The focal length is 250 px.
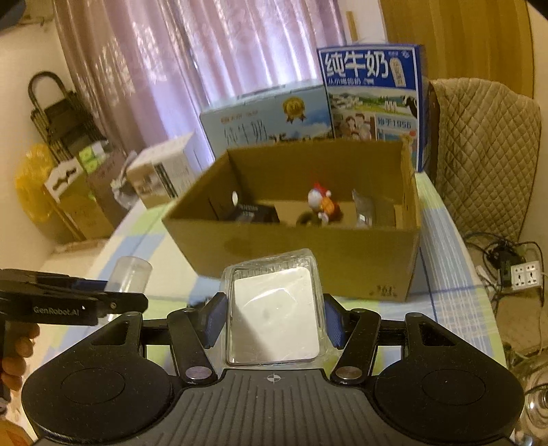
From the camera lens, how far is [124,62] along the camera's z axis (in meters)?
1.168

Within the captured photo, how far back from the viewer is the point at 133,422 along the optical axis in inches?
1.41

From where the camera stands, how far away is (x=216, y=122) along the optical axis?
0.507m

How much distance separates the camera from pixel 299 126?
51.1cm

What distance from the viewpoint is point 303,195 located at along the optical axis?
49.9 cm

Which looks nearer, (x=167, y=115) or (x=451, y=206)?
(x=451, y=206)

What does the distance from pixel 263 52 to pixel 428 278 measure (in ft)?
4.549

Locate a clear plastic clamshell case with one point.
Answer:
[274,316]

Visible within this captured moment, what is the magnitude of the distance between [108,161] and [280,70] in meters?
1.076

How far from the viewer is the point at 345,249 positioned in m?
0.263

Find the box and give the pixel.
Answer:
[308, 254]

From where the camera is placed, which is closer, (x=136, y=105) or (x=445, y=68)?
(x=445, y=68)

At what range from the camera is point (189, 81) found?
1265 millimetres

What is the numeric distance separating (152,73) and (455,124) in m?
1.612

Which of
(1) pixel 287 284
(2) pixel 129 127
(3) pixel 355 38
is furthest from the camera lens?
(2) pixel 129 127

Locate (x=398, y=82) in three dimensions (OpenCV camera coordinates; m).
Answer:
(0.240, -0.298, 0.386)

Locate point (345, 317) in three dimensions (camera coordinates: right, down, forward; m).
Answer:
(0.030, 0.033, 0.099)

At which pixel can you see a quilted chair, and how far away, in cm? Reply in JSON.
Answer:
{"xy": [486, 154], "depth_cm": 48.7}

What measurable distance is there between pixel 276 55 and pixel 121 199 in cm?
112.0

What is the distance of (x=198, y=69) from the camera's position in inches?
47.67

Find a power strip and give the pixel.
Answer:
(526, 274)
